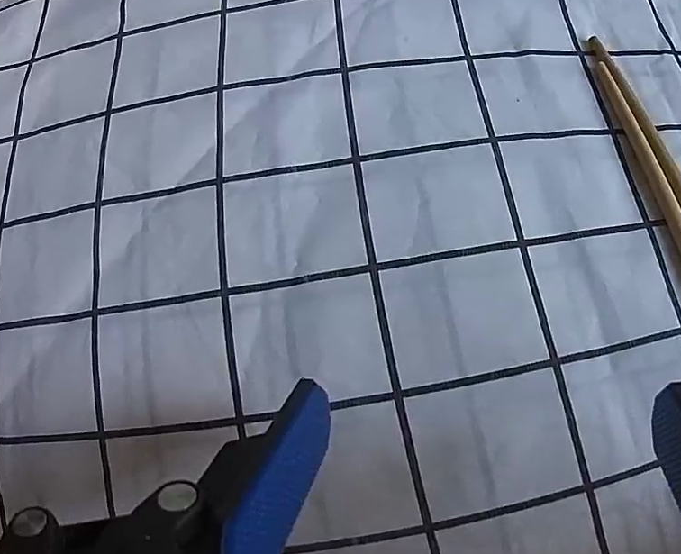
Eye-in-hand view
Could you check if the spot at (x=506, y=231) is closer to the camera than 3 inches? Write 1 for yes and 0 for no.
0
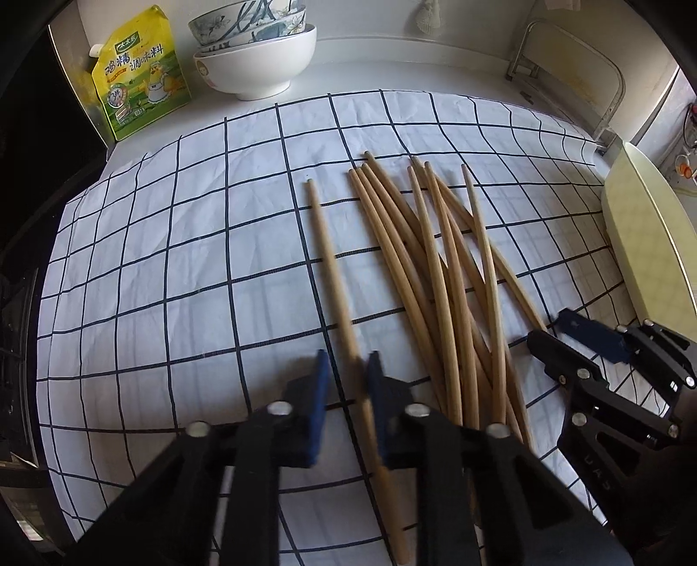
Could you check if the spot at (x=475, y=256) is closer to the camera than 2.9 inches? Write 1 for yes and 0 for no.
0
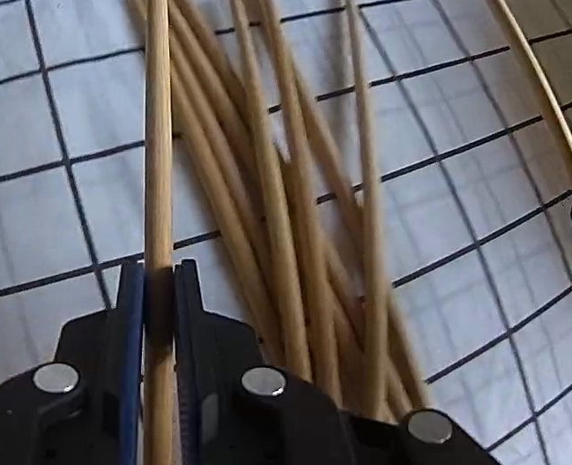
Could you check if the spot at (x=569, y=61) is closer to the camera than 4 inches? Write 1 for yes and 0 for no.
0
